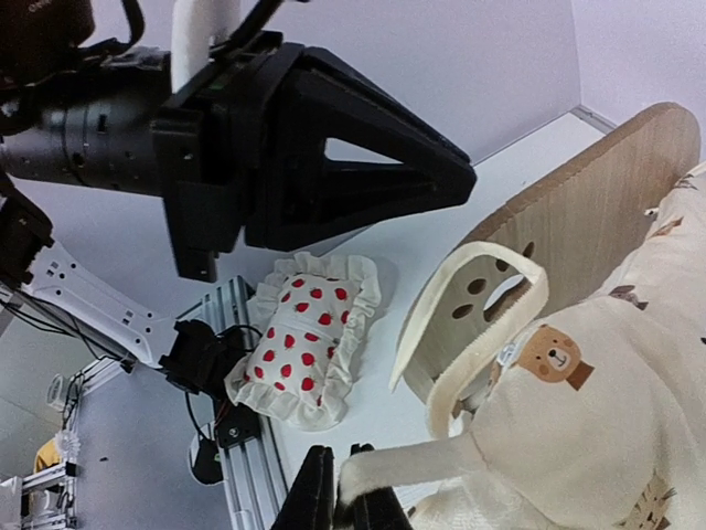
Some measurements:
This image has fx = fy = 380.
the cushion at pixel (x=312, y=308) horizontal side vs hand ... Left.
end effector advance needed to reach the cushion at pixel (x=312, y=308) ... 368 mm.
